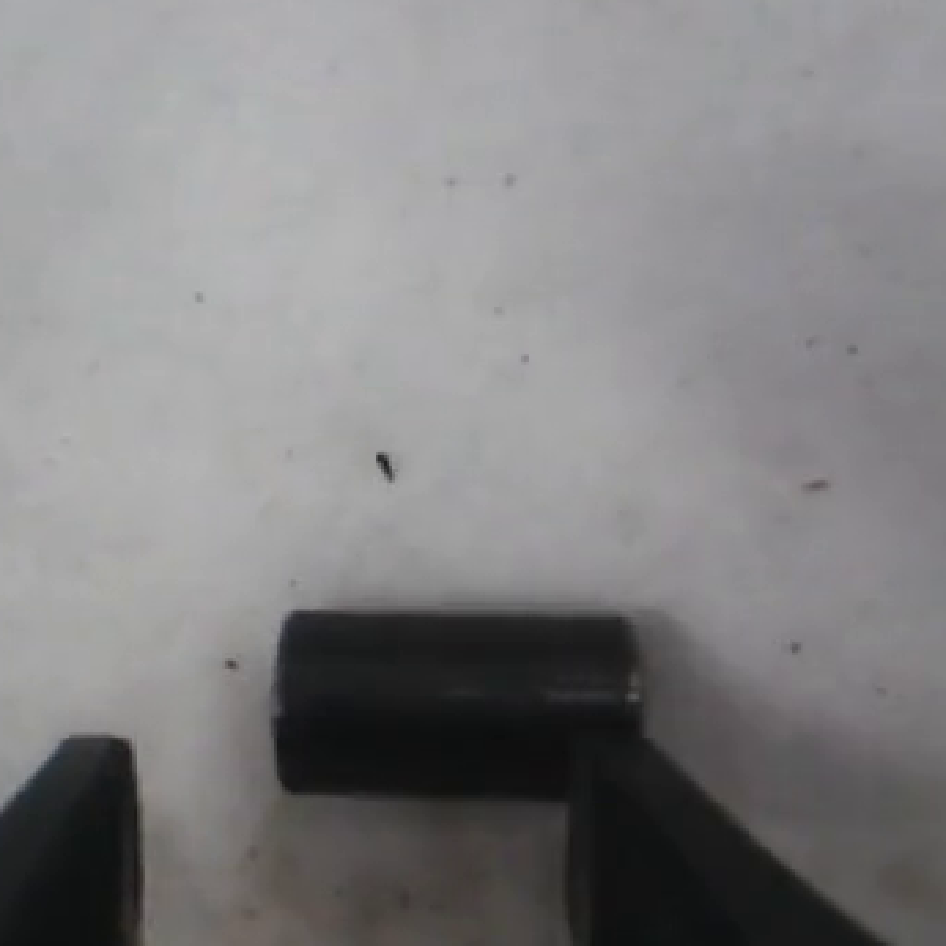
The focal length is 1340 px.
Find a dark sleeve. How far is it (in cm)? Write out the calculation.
Location: (462, 697)
Edge pixels: (275, 706), (640, 706)
Size in the image = 640 - 275 = 365 px
Actual size: about 3.3 cm
Depth = focal length * actual size / size in the image = 1340 * 3.3 / 365 = 12.1 cm
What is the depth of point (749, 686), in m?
0.132
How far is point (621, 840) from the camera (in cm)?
10.2
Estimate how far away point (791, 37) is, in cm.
12.5
